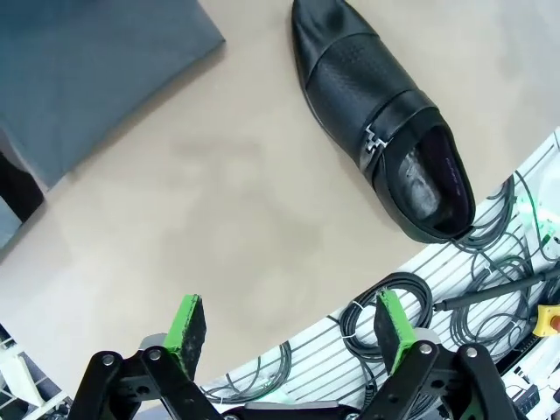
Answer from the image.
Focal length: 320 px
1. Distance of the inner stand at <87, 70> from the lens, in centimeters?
approximately 21 centimeters
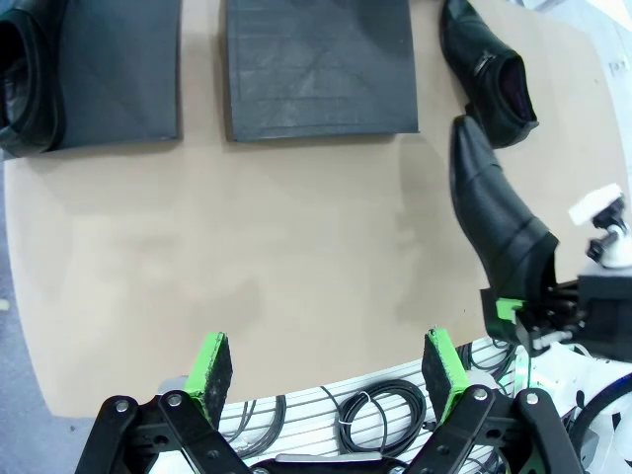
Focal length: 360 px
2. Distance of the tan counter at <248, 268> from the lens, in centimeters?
approximately 41 centimeters
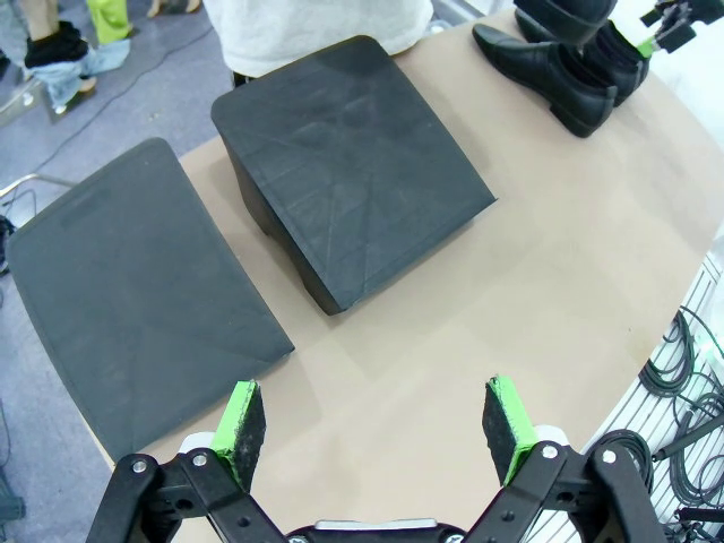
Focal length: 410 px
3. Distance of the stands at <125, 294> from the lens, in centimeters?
approximately 33 centimeters
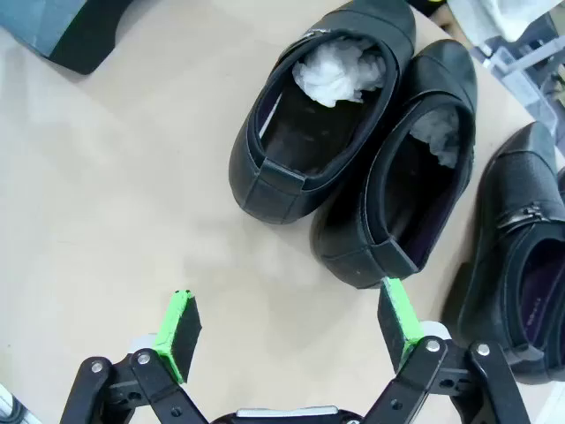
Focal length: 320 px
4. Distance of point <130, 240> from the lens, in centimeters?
approximately 24 centimeters
